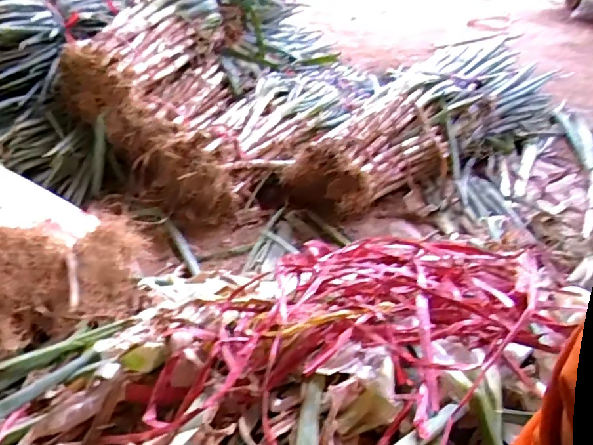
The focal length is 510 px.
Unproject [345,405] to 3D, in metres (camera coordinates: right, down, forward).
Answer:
(0.054, 0.201, 0.558)

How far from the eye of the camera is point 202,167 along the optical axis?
1143mm

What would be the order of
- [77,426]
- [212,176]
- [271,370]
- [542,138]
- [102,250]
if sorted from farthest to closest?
[542,138] → [212,176] → [102,250] → [77,426] → [271,370]

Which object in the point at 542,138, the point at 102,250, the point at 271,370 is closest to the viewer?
the point at 271,370

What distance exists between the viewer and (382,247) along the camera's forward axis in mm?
785

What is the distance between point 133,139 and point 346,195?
0.537 m

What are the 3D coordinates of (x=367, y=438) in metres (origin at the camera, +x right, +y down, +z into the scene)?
(0.079, 0.239, 0.566)

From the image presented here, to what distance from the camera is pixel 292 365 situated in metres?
0.615

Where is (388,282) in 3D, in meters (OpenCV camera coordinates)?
(0.123, 0.080, 0.683)

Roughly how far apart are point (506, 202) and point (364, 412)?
2.541ft

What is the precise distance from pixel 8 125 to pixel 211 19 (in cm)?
61.1

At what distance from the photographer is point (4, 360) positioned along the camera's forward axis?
0.787m

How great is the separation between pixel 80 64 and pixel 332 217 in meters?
0.708

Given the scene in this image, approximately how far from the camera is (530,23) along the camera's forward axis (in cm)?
222.8

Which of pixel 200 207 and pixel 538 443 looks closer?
pixel 538 443

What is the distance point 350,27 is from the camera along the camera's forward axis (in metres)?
2.606

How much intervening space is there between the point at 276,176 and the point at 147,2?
0.588 m

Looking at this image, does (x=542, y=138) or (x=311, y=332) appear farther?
(x=542, y=138)

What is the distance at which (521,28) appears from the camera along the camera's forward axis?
2.221 m

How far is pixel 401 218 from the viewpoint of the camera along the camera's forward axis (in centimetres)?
117.5

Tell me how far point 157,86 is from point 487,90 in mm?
866

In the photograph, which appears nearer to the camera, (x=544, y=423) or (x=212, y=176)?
(x=544, y=423)

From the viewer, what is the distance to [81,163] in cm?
125.7
